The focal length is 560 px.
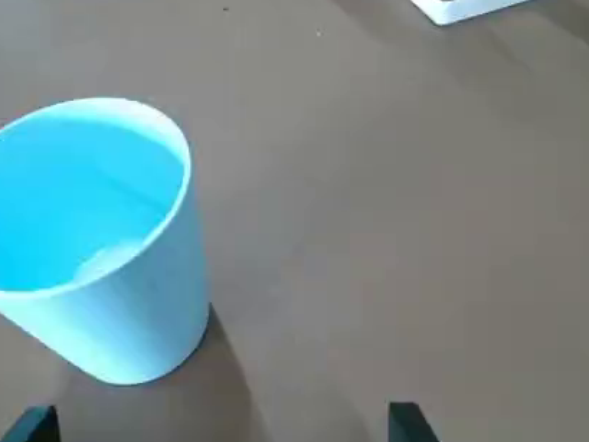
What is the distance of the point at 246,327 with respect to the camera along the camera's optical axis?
0.218 m

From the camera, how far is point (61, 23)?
372 millimetres

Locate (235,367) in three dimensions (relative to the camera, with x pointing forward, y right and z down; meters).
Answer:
(0.208, -0.022, 0.055)

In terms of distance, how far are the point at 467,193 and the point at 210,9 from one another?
0.217 meters

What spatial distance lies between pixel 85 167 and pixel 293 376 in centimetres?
10.6

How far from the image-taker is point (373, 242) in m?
0.240

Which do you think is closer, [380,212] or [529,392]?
[529,392]

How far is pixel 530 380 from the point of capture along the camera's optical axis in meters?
0.199

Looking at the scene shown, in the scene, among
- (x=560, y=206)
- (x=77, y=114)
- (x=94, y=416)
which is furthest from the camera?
(x=560, y=206)

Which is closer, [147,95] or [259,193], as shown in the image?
[259,193]

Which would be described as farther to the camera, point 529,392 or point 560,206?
point 560,206

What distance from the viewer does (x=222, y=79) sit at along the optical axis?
31.8 cm

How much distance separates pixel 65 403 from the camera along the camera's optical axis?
203mm

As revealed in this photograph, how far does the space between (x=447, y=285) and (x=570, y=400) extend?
5.7 cm

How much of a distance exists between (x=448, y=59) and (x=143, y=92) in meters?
0.174

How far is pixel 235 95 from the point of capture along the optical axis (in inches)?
12.15

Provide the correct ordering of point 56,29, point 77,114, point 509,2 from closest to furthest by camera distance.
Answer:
point 77,114 < point 509,2 < point 56,29

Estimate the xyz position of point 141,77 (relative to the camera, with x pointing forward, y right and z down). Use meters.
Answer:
(0.326, -0.091, -0.086)

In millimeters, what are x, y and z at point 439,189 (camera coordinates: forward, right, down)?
(256, 65, -14)

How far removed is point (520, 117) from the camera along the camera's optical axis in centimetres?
28.1

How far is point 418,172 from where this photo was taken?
263 mm

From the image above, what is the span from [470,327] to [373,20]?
0.209 m

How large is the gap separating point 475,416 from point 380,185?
10.9 centimetres
